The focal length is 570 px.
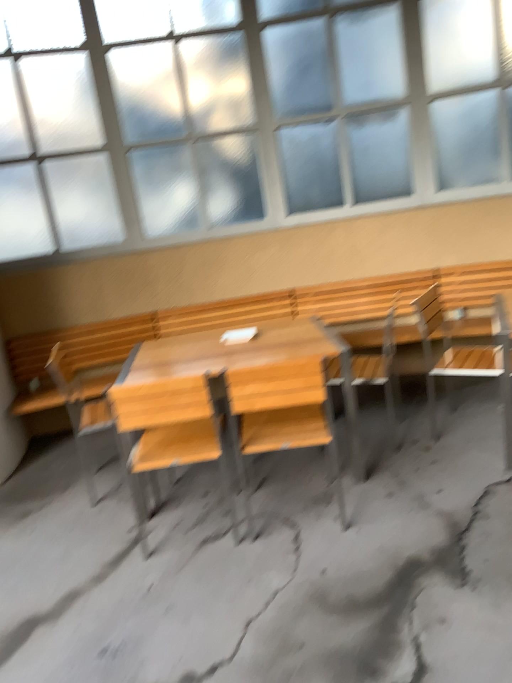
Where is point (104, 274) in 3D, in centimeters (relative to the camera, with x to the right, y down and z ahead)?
(-113, -44, 424)

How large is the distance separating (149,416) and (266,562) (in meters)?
0.81

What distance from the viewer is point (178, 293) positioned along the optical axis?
436 centimetres

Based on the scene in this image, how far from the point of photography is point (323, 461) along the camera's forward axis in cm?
330

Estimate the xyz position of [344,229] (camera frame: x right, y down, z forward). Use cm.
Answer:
(68, -80, 434)

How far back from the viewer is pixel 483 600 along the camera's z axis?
2064 millimetres

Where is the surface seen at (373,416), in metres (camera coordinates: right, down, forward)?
(0.79, 0.55, 3.79)

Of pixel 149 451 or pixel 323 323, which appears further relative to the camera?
pixel 323 323

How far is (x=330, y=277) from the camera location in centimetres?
437

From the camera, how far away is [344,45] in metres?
4.12

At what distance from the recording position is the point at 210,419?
99.4 inches

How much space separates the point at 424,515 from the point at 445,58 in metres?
3.20

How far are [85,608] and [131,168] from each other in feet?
10.1

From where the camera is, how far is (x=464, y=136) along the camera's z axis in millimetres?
4164

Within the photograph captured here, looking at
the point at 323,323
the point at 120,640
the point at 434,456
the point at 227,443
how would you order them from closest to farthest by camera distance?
1. the point at 120,640
2. the point at 227,443
3. the point at 434,456
4. the point at 323,323

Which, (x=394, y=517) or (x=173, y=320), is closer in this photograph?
(x=394, y=517)

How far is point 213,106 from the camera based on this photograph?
427cm

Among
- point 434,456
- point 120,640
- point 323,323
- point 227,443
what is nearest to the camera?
point 120,640

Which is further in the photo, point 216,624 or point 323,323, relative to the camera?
point 323,323

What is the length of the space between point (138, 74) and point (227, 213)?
118 centimetres

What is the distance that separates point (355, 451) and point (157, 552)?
130 centimetres

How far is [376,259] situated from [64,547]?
2.90 meters

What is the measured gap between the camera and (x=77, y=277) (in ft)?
13.8
